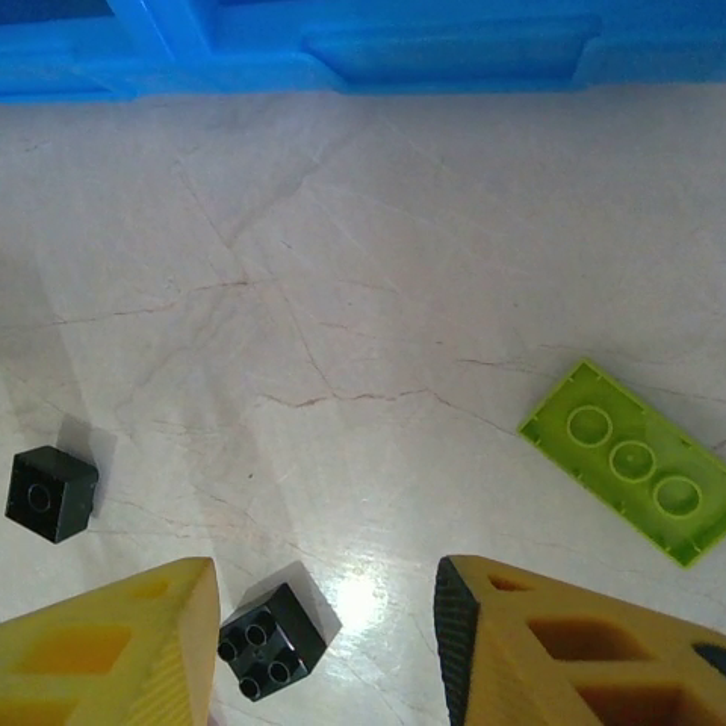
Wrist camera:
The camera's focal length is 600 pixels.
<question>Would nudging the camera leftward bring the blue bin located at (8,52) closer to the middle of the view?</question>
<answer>Yes</answer>
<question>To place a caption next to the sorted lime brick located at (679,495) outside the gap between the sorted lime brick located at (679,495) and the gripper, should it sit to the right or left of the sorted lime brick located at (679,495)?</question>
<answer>Right</answer>
